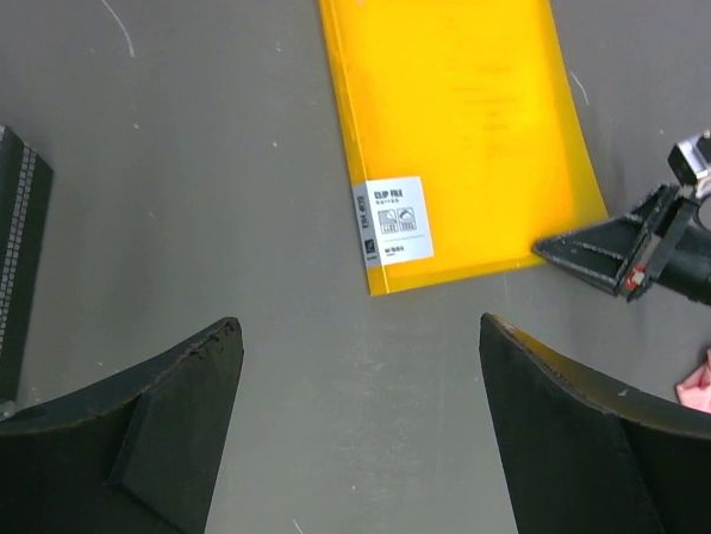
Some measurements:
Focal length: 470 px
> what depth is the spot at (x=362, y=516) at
roughly 0.371 meters
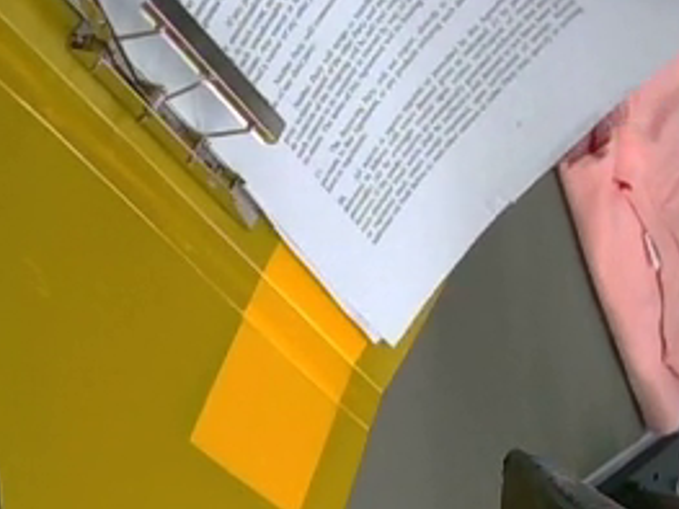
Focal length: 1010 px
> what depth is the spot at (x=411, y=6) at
roughly 0.420 meters
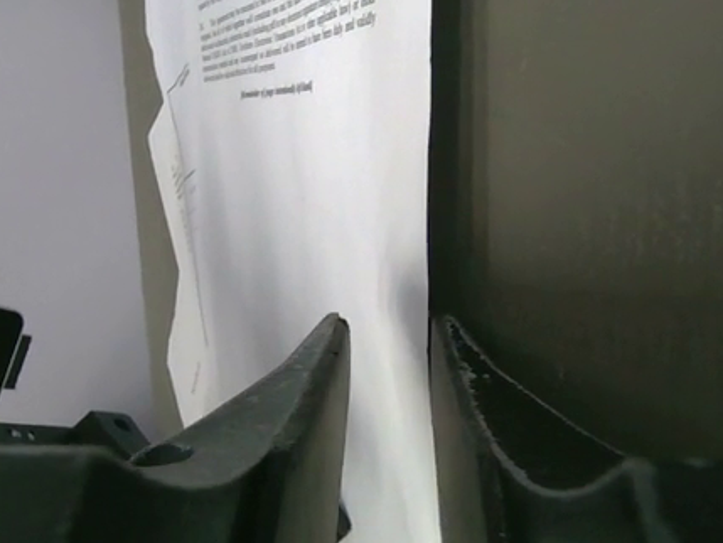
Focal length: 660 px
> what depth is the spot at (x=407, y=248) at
roughly 0.158 meters
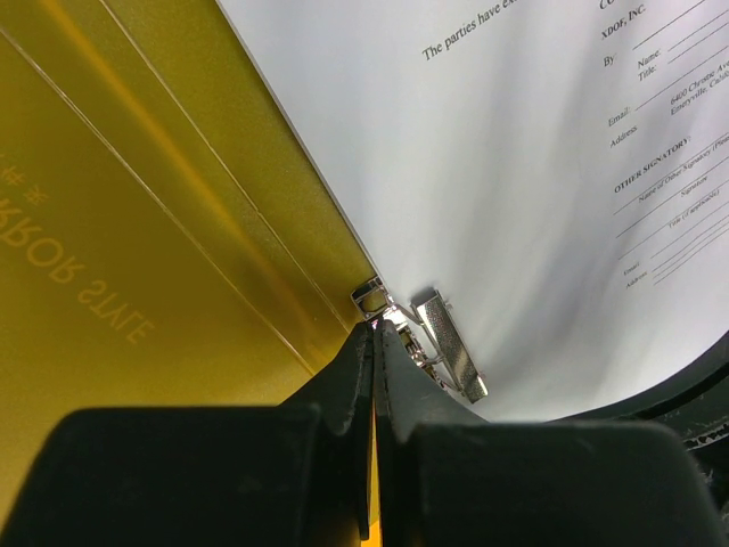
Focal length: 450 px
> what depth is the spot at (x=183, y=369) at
roughly 0.120 meters
